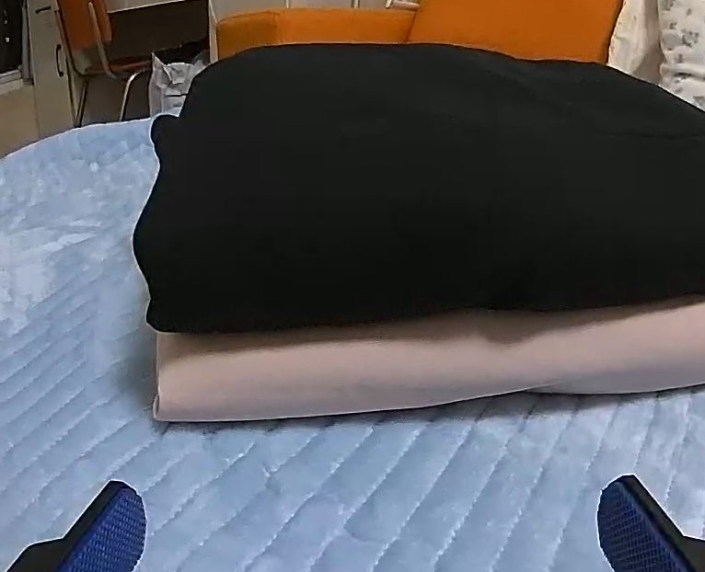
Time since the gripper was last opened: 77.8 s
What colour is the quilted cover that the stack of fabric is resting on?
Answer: Light blue
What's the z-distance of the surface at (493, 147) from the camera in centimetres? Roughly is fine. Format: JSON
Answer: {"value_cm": 20}
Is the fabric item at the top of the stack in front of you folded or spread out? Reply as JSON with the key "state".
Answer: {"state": "folded"}
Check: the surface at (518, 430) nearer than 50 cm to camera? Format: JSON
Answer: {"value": true}
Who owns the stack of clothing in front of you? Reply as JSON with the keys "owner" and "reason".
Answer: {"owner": null, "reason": "I can't tell who owns it from a photo"}
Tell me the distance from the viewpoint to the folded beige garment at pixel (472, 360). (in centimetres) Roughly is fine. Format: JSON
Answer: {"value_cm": 22}
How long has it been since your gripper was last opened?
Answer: 77.8 s
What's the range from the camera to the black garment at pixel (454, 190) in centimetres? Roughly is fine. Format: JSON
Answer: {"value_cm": 19}
